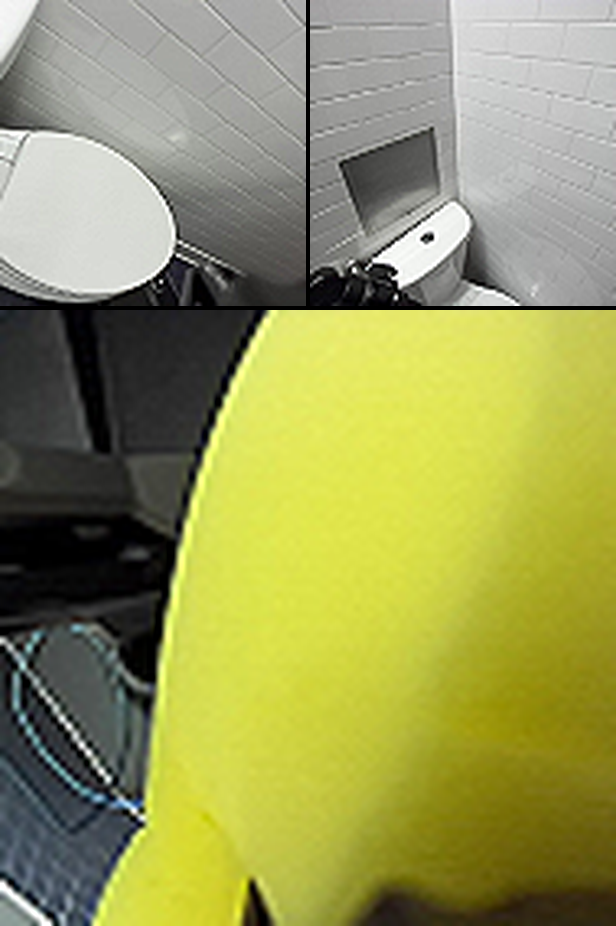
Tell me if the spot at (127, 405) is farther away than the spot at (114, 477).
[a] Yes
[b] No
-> a
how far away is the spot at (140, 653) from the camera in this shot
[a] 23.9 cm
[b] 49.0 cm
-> b
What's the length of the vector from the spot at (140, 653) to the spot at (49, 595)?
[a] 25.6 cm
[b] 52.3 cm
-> a
